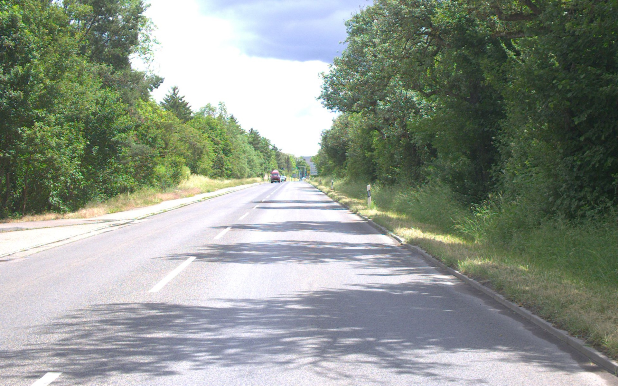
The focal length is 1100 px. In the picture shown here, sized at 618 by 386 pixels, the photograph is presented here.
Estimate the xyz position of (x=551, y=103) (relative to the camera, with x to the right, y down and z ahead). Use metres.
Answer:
(5.03, -1.74, 22.69)

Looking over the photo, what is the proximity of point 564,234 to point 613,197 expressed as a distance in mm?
2388

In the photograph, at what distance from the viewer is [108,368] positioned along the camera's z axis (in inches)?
343

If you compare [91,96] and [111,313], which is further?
[91,96]

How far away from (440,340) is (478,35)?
66.0ft

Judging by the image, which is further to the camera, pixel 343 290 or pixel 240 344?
pixel 343 290

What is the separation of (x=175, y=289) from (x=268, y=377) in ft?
21.5

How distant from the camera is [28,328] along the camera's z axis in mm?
11241

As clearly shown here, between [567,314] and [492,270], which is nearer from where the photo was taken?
[567,314]

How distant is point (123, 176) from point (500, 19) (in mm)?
36132

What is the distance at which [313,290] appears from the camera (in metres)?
14.5

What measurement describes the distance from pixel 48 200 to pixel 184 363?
40416 millimetres

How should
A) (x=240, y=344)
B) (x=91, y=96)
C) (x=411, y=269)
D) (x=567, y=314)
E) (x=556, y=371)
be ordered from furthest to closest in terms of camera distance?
1. (x=91, y=96)
2. (x=411, y=269)
3. (x=567, y=314)
4. (x=240, y=344)
5. (x=556, y=371)

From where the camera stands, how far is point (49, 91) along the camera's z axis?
1674 inches

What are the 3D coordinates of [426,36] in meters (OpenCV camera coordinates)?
(3.45, -4.37, 31.82)

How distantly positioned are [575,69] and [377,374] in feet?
48.1

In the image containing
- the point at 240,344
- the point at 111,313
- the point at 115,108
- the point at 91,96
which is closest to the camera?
the point at 240,344

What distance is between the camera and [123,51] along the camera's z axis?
56069 mm

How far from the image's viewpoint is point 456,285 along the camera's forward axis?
15380 mm

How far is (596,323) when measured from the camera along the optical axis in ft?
32.4

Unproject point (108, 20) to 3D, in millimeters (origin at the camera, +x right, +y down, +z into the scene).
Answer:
(-9934, -8422, 55379)

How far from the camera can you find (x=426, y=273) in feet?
56.8

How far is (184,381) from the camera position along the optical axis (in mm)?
8163
